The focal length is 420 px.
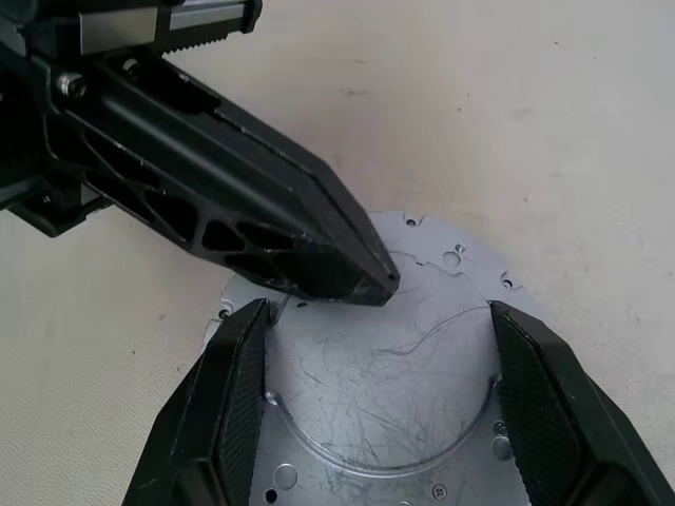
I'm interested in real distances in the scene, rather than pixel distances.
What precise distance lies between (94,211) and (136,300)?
4.6 centimetres

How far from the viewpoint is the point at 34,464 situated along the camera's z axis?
0.116 meters

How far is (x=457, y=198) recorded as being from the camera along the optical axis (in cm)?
15.8

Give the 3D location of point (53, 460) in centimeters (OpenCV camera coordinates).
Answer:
(-8.0, 6.0, 11.7)

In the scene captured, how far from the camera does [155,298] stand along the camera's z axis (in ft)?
0.453

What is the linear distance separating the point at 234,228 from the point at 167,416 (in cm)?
3.4

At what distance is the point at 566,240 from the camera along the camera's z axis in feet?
0.484

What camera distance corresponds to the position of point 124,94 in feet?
0.252

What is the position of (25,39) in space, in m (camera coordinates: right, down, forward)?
(-0.053, -0.036, 0.071)

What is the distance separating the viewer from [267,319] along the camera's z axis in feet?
0.333

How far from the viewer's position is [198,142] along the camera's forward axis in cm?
7.7

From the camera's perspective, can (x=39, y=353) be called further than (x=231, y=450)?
Yes

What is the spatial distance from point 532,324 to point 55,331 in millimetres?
142

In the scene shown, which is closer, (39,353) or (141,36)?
(141,36)

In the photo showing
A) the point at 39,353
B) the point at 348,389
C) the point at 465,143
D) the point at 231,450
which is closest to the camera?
the point at 231,450

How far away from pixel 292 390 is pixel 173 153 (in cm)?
5.6

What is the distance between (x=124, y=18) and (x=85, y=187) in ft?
0.118

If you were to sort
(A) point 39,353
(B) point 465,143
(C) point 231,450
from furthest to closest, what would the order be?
1. (B) point 465,143
2. (A) point 39,353
3. (C) point 231,450

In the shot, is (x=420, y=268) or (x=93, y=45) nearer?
(x=93, y=45)

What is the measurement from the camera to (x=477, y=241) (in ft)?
0.374

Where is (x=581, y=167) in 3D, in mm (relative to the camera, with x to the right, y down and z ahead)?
(99, -33, 164)

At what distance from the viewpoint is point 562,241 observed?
147 mm

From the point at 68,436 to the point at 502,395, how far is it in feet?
0.395
